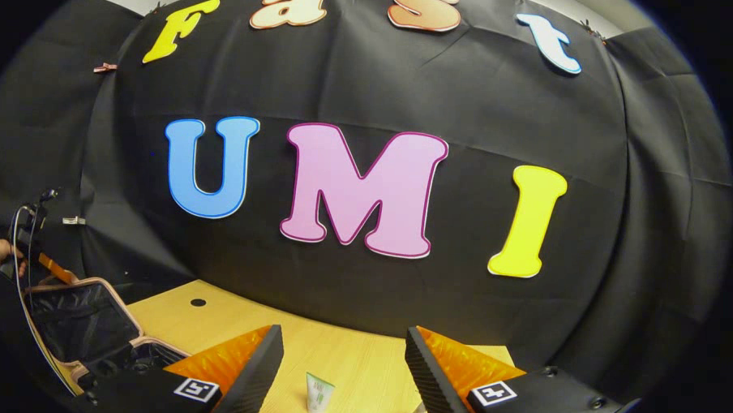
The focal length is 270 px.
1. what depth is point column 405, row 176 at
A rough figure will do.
23 inches
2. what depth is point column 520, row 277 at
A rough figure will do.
22 inches
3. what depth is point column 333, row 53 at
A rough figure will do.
22 inches
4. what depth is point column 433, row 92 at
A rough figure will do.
21 inches
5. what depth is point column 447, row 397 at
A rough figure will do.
3 inches
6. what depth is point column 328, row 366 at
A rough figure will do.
21 inches
